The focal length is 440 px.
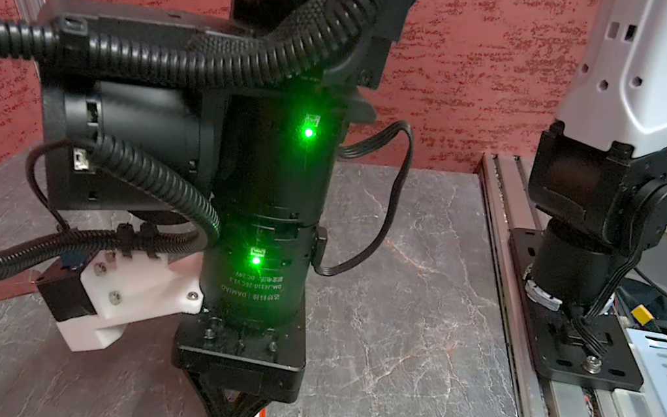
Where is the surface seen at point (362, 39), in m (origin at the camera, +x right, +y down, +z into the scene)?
(0.008, -0.053, 0.166)

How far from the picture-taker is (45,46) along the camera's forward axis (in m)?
0.131

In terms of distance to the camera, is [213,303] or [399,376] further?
[399,376]

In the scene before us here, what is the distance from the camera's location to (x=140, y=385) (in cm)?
31.4

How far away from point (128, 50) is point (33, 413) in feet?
0.928

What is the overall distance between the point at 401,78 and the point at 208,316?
1.769 ft

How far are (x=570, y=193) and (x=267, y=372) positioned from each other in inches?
10.38

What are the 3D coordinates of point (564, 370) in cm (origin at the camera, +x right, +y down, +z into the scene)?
(17.1, 11.6, 34.5)

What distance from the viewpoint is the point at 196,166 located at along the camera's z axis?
0.545 feet

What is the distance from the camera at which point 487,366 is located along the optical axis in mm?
358

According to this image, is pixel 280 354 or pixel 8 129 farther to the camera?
pixel 8 129

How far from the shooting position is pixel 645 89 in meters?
0.305

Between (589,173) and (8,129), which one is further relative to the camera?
(8,129)

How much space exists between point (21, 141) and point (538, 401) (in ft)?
2.668

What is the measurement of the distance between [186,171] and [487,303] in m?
0.340

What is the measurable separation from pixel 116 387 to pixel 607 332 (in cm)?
39.9

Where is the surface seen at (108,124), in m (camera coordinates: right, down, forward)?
(-0.077, -0.026, 0.146)

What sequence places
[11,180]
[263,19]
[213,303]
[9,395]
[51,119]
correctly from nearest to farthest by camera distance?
[51,119] < [263,19] < [213,303] < [9,395] < [11,180]

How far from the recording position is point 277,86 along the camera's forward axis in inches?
6.95

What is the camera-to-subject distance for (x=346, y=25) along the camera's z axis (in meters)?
0.153

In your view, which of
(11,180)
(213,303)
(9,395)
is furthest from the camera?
(11,180)

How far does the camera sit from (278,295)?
21.1 centimetres

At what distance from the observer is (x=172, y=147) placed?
0.158 m
